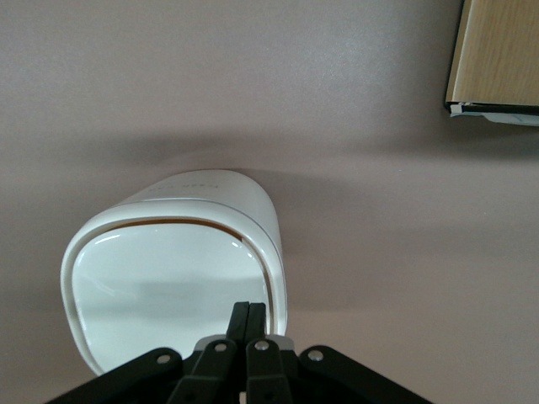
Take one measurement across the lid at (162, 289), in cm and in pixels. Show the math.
Physical span ~ 11.4 cm
Endpoints: (75, 306), (263, 271)
Span in pixels = sqrt((263 - 75)**2 + (306 - 271)**2) = 191 px
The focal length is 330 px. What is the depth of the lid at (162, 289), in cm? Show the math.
Distance from the camera = focal length * physical span / span in pixels = 330 * 11.4 / 191 = 19.7 cm
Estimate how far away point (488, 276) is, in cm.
33.0
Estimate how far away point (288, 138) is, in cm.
29.4
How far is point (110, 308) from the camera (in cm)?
19.0
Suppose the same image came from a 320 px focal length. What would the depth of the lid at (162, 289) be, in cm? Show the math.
Distance from the camera = focal length * physical span / span in pixels = 320 * 11.4 / 191 = 19.1 cm
